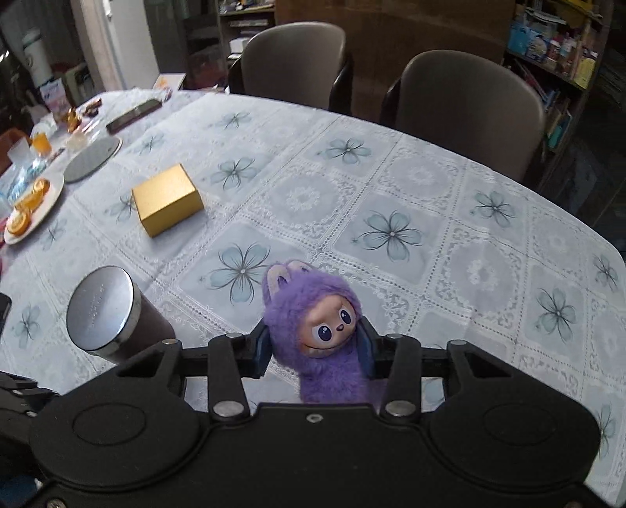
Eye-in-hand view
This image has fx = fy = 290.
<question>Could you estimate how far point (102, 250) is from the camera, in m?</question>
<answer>That's 0.345 meters.</answer>
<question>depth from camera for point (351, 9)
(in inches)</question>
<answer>I'd estimate 40.6 inches.</answer>
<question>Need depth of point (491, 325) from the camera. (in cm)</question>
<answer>It's about 27.5 centimeters away.</answer>
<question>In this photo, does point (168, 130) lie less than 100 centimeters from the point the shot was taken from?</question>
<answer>yes</answer>
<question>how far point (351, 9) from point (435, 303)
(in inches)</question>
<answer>They're about 56.8 inches apart.</answer>
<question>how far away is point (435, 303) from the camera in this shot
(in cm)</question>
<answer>That's 29.5 centimeters.</answer>
